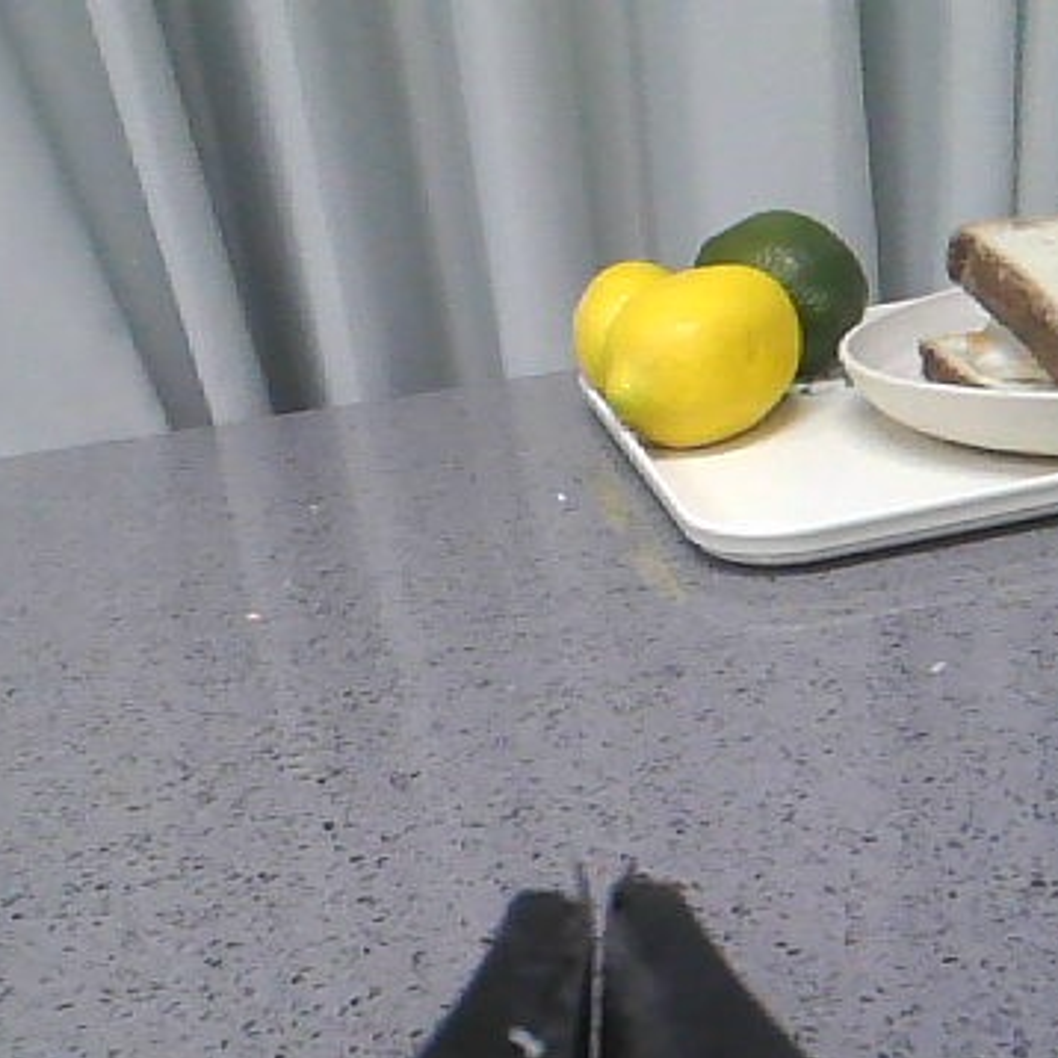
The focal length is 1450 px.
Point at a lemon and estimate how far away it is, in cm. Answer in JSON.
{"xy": [704, 341], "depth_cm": 50.7}
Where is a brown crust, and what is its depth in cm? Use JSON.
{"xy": [1000, 288], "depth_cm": 47.9}
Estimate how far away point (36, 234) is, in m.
0.65
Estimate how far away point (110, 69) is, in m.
0.64
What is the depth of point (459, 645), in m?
0.40
